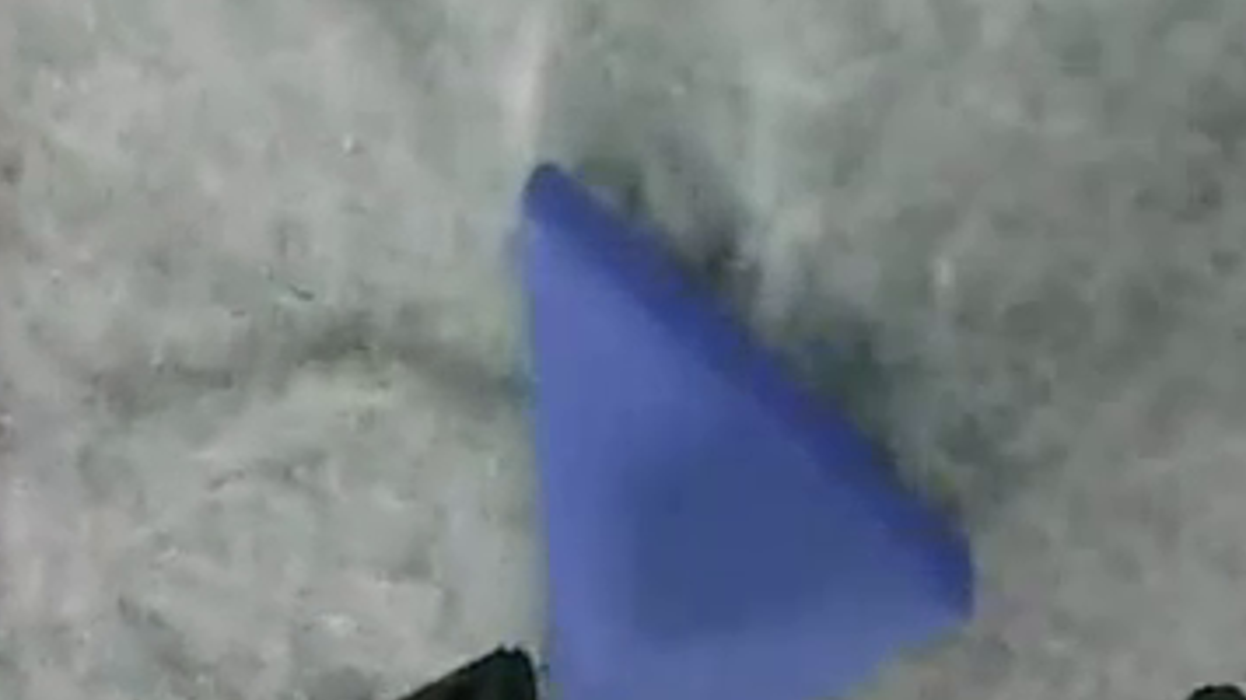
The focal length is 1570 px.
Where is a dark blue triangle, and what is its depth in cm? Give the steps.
Pixel: (705, 512)
Edges: (541, 500), (897, 473)
Span in the image = √((897 - 541)² + (500 - 473)²) = 357 px
Actual span ≈ 2.9 cm
Depth = focal length · actual span / span in the image = 1570 · 2.9 / 357 = 12.8 cm
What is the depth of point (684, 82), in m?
0.117
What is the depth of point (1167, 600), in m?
0.135
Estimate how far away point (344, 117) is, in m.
0.122
